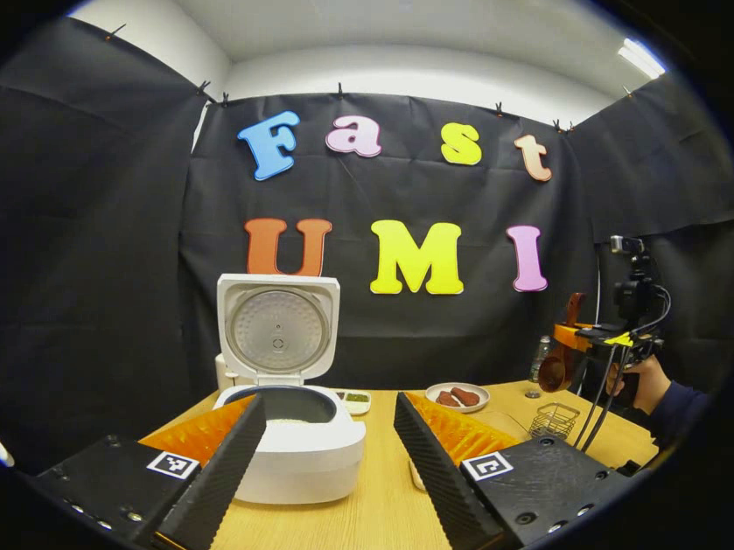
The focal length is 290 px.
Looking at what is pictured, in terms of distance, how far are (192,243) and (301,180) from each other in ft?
1.566

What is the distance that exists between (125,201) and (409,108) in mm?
1198

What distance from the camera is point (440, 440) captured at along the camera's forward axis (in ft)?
0.291

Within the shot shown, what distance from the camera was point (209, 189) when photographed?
88.6cm

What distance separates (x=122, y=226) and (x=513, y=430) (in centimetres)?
127.1

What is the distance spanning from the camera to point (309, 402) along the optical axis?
435mm

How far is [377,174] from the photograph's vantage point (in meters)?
0.990

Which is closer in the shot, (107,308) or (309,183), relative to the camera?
(107,308)

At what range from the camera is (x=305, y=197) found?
951 mm

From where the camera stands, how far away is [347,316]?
907mm

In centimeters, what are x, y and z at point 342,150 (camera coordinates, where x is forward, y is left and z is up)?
(98.3, 8.7, 54.8)

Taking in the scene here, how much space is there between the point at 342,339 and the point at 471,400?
46.8cm

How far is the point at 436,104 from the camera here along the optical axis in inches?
41.26

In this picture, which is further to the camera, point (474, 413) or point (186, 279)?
point (186, 279)

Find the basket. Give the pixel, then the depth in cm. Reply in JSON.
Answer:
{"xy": [557, 419], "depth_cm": 51.7}

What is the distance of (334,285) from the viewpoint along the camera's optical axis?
44.7cm

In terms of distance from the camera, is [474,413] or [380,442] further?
[474,413]

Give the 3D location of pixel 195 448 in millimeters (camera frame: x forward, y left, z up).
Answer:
(70, 63, -74)
